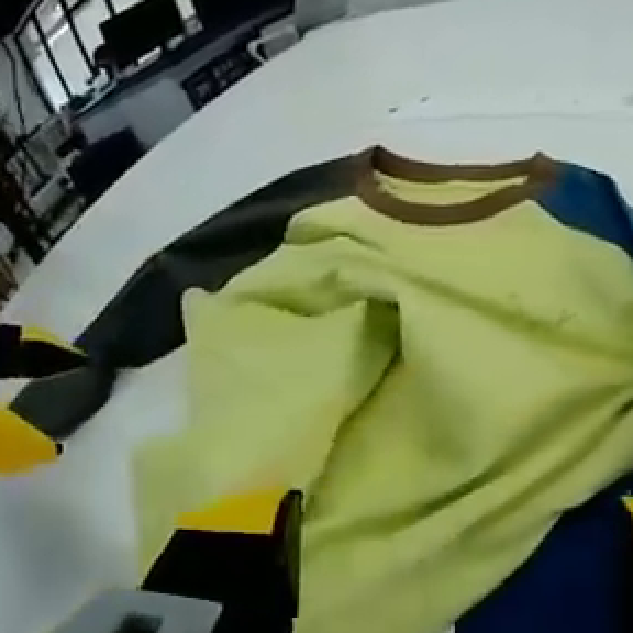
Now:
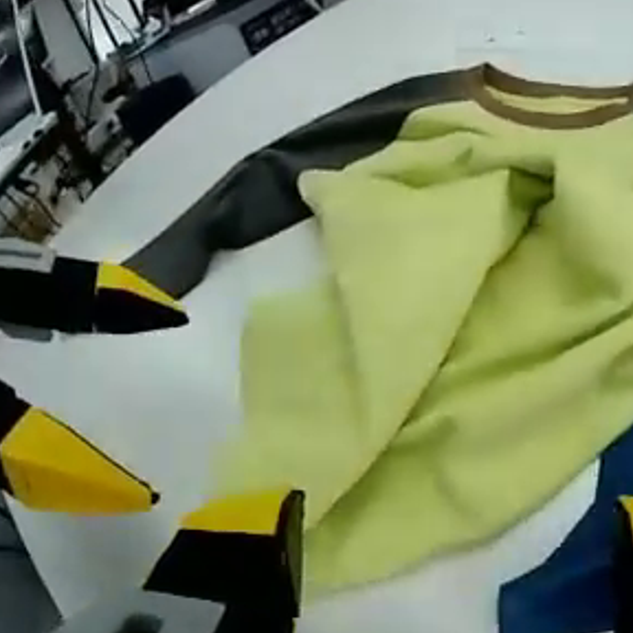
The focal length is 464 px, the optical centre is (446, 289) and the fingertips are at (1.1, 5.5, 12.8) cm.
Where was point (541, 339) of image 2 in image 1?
[393, 505]
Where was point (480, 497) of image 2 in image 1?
out of view
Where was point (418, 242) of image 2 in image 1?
[276, 385]
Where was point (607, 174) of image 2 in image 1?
[482, 293]
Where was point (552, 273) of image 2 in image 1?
[414, 422]
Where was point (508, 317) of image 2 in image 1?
[366, 474]
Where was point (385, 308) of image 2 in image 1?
[246, 460]
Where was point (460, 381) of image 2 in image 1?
[313, 546]
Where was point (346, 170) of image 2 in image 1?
[221, 291]
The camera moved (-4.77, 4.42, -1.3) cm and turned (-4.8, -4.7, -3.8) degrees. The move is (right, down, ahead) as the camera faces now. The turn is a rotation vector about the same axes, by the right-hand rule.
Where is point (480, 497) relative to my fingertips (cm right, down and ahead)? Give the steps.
Match in image 1: out of view, so can't triangulate
Depth by eye ≈ 14.8 cm
Right of the camera ≈ 1.2 cm
Down from the camera ≈ 7.2 cm
From the fingertips = (right, down, depth) − fingertips = (1.2, 7.2, 14.8) − (1.1, 5.5, 12.8) = (0.1, 1.7, 2.0) cm
Would closing now pinch that exact spot? no
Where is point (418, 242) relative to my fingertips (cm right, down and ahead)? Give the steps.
Match in image 1: (276, 385)
Lens distortion: too large to triangulate
Depth by eye ≈ 18.3 cm
Right of the camera = (x − centre x) × depth ÷ focal length = (418 − 446) × 18.3 ÷ 464 = -1.1 cm
Down from the camera = (y − centre y) × depth ÷ focal length = (242 − 289) × 18.3 ÷ 464 = -1.9 cm
From the fingertips = (right, down, depth) − fingertips = (-1.1, -1.9, 18.3) − (1.1, 5.5, 12.8) = (-2.2, -7.4, 5.5) cm
Would closing now pinch that exact spot? no
